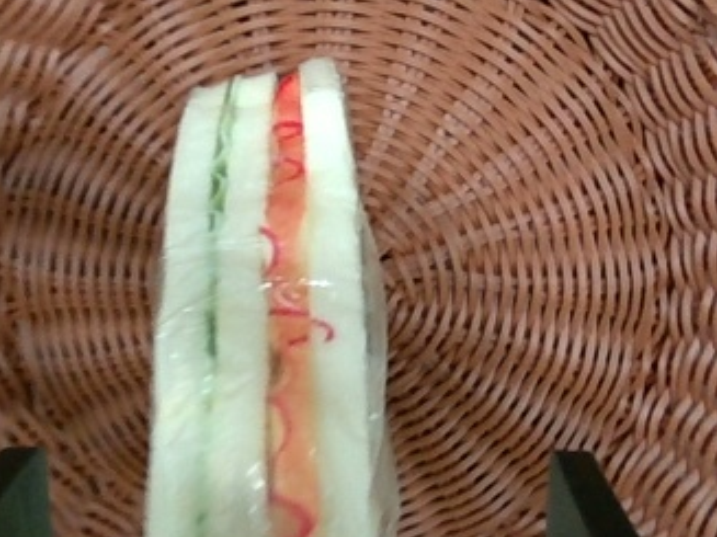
**Question:** please estimate depth for the spot at [115, 522]
In millimeters, please. Digits only.
**Answer:** 294

**Question:** I'm wondering how far the spot at [257, 18] is from the spot at [259, 20]. In millimeters, please. Digits only.
**Answer:** 1

**Question:** How much distance separates the camera from the spot at [176, 448], in millimeters? Digits only.
**Answer:** 187

**Question:** What is the distance between the camera and the spot at [229, 29], in millimeters? Digits only.
**Answer:** 259

